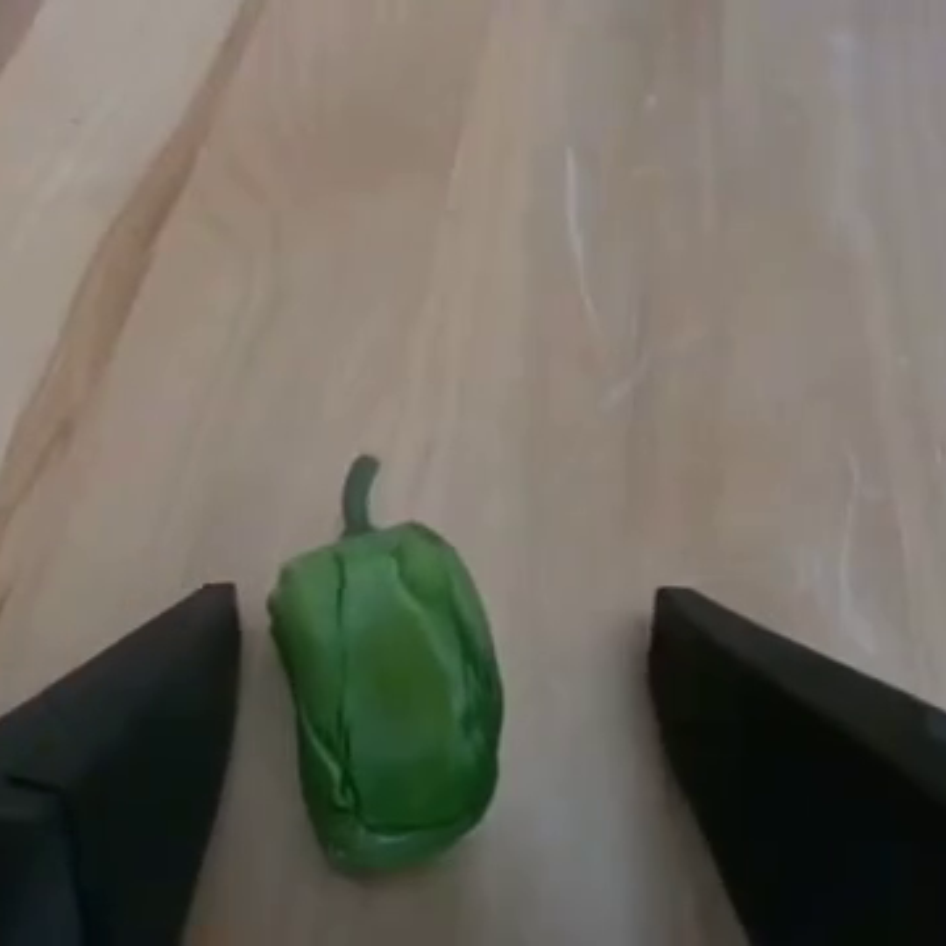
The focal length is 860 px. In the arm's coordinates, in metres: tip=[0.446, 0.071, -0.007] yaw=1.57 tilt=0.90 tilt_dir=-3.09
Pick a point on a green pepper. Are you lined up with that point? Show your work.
Green pepper: at (390, 689)
Spot straight below the gripper: (457, 624)
Gap right in the picture ~ -0.007 m
Gap up in the picture ~ -0.014 m
Picture right, in the arm's axes = (cos(yaw), sin(yaw)) = (cos(1.57), sin(1.57)) = (0.001, 1.000)
Picture up, in the arm's axes = (-sin(yaw), cos(yaw)) = (-1.000, 0.001)
Move = gap right * picture right + gap up * picture up = -0.007 * (0.001, 1.000) + (-0.014) * (-1.000, 0.001) = (0.014, -0.007) m
Target = tip + move = (0.446, 0.071) + (0.014, -0.007) = (0.460, 0.064) m
Distance to move = sqrt(0.014**2 + (-0.007)**2) = 0.016 m
Lined up (within 0.02 m)? 0.016 < 0.02, so yes
